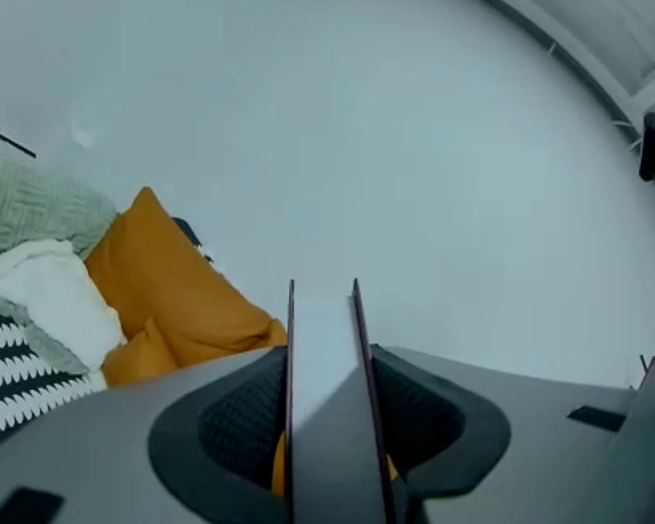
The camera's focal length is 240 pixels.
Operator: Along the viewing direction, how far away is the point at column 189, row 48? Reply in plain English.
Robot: It's roughly 792 mm from the lens.
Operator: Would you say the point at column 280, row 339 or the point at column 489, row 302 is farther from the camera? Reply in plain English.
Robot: The point at column 489, row 302 is farther.
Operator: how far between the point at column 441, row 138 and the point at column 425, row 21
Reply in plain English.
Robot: Looks like 755 mm.
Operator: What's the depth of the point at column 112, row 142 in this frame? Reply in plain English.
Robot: I'd say 776 mm.
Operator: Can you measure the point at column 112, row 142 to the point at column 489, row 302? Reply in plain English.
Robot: The distance is about 1639 mm.
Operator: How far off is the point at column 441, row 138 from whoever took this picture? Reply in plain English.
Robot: The camera is 767 mm from the point at column 441, row 138.
